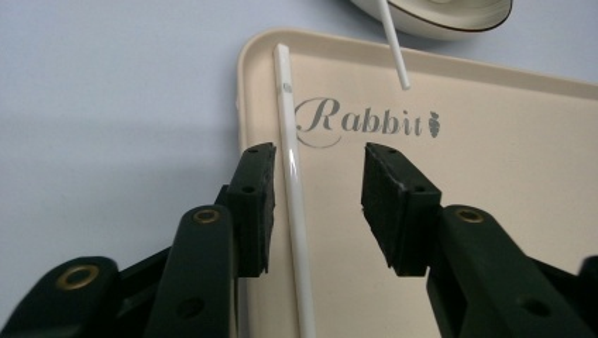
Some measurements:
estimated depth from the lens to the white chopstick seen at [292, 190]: 0.145 m
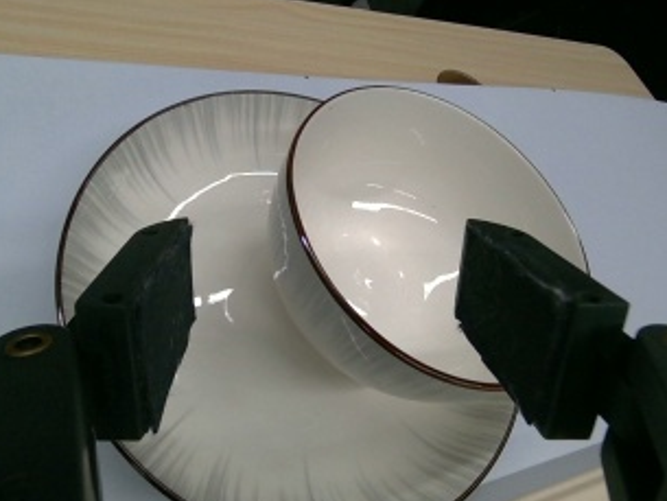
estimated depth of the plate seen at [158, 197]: 0.190 m
